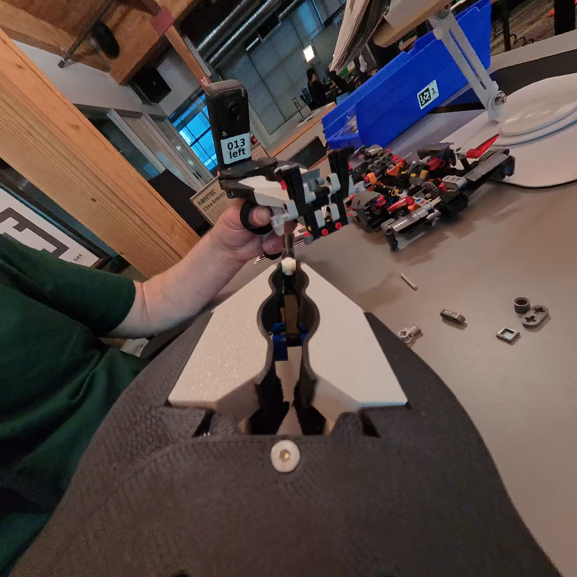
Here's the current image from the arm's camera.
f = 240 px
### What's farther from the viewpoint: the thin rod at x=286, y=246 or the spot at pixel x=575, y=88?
the spot at pixel x=575, y=88

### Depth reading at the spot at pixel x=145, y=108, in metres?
approximately 4.63 meters

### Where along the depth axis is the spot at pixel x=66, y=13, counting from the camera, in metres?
approximately 3.17 meters

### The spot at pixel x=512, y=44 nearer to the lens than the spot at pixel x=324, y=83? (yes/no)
yes

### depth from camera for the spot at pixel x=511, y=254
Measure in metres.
approximately 0.18 meters

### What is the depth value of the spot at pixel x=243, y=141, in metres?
approximately 0.30 meters

